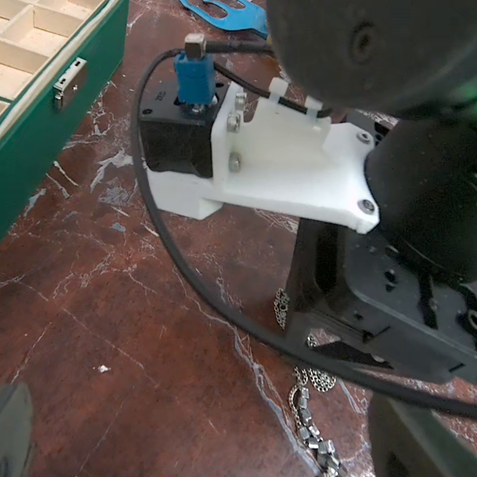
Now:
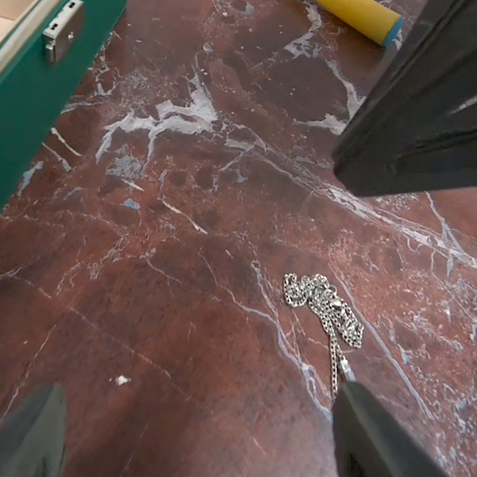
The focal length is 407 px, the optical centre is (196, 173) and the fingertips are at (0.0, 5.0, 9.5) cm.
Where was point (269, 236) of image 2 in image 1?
[233, 258]
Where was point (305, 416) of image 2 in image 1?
[252, 405]
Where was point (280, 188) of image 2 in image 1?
[245, 219]
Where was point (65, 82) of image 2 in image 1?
[68, 124]
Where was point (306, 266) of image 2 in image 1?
[262, 284]
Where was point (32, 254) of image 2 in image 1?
[33, 265]
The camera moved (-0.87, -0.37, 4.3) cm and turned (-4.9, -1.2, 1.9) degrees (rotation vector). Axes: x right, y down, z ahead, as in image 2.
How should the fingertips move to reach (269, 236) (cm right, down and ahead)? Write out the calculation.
Same point in image 1: (233, 258)
Lens distortion: small
With the camera's turn undone = (233, 258) rotated by (4.9, 1.2, -1.9) degrees = (243, 221)
Disparity in x = 243 - 269 = -26 px
Pixels from centre = 243 - 196 = 47 px
Depth = (focal length * move right - pixels from centre * move ahead) / disparity = (407 * (-0.87) - 47 * 4.3) / (-26) = (-354.09 - 202.1) / (-26) = -556.19 / (-26) = 21.4 cm
Right of the camera ~ 3.9 cm
Down from the camera ~ 3.1 cm
Offset = (right, down, depth) - fingertips = (3.9, 3.1, 21.4) - (0.0, 5.0, 9.5) = (3.9, -1.9, 11.9) cm
Would the fingertips close on that exact spot? no
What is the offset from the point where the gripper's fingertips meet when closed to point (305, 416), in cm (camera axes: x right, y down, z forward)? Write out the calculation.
Same point in image 1: (252, 405)
Lens distortion: small
With the camera's turn undone = (252, 405) rotated by (4.9, 1.2, -1.9) degrees = (265, 360)
Disparity in y = 360 - 416 = -56 px
Pixels from centre = 360 - 173 = 187 px
Depth = (focal length * move down - pixels from centre * move ahead) / disparity = (407 * (-0.37) - 187 * 4.3) / (-56) = (-150.59 - 804.1) / (-56) = -954.69 / (-56) = 17.0 cm
Right of the camera ~ 4.6 cm
Down from the camera ~ 9.4 cm
Offset = (right, down, depth) - fingertips = (4.6, 9.4, 17.0) - (0.0, 5.0, 9.5) = (4.6, 4.4, 7.5) cm
Would the fingertips close on that exact spot? no
